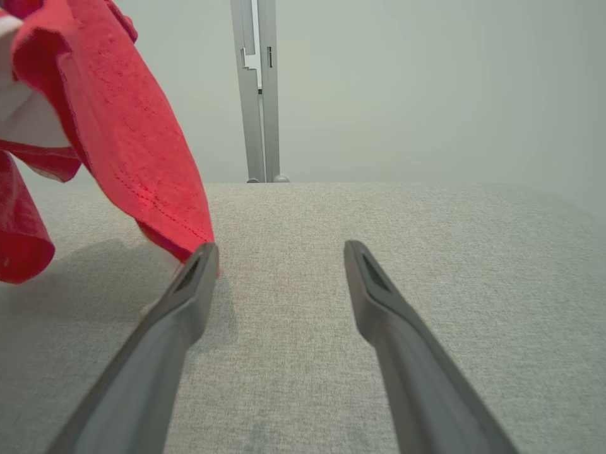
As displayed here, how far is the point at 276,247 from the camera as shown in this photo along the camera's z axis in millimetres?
282

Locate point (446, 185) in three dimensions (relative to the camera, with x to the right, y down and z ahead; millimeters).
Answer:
(184, -54, 423)

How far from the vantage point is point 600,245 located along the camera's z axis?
31.7cm

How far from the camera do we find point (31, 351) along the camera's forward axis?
183 millimetres

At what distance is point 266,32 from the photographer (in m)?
0.566

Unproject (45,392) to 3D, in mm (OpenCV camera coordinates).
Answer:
(-151, 98, 164)

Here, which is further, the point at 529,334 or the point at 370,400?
the point at 529,334

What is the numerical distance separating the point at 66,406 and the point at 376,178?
67.4 centimetres

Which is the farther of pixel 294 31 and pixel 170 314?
pixel 294 31

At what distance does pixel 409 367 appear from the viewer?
68 millimetres

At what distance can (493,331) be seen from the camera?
8.64 inches

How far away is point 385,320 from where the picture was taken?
0.260ft

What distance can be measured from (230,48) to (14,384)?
0.599 metres

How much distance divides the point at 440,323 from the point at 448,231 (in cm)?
12.5

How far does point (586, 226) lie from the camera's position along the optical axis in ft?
1.144

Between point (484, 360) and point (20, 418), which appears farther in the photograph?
point (484, 360)

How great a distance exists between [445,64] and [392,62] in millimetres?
97

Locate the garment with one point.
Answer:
(130, 139)
